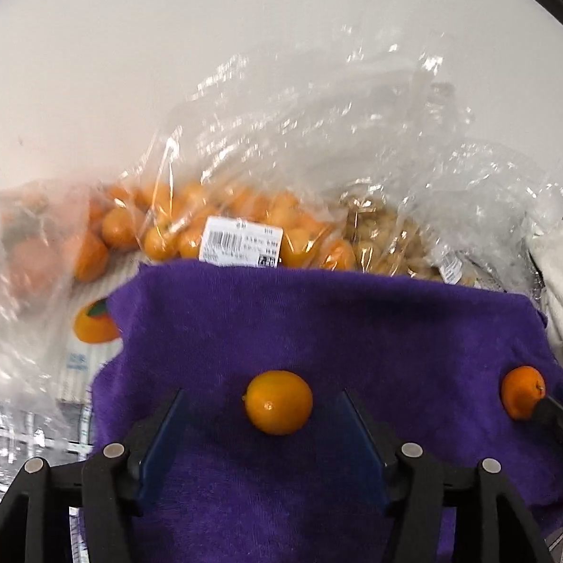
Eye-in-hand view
Where along the depth axis is the purple towel, counting from the camera, in inches? Answer in JSON.
Answer:
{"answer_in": 5.0}
I'm wondering how far the small orange seen at (279, 398) is from the purple towel seen at (255, 518). Measure in inches. Answer in JSON.
Answer:
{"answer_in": 2.7}
need width of the small orange seen at (279, 398)
Measure in inches. Answer in JSON.
Answer:
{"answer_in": 1.4}
What depth does the camera see the small orange seen at (279, 398) at, in inches? Answer in JSON.
Answer:
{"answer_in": 5.4}
